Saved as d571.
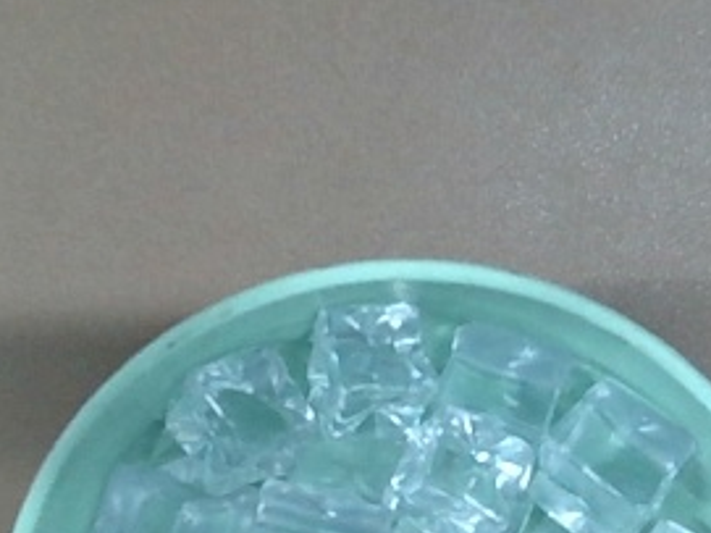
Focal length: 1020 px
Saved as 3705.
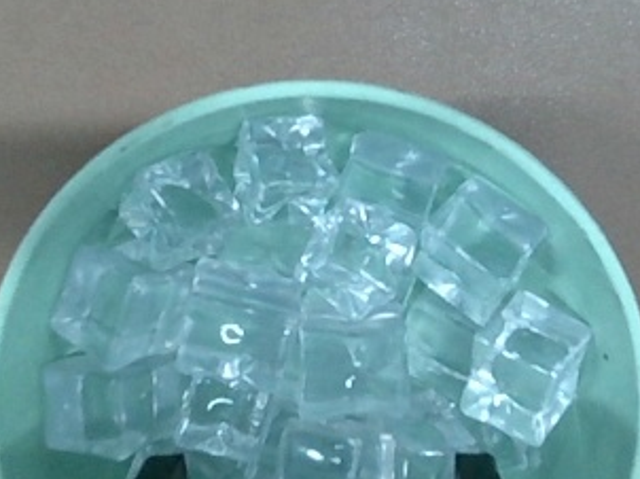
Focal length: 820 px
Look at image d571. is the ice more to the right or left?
right
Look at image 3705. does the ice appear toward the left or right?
right
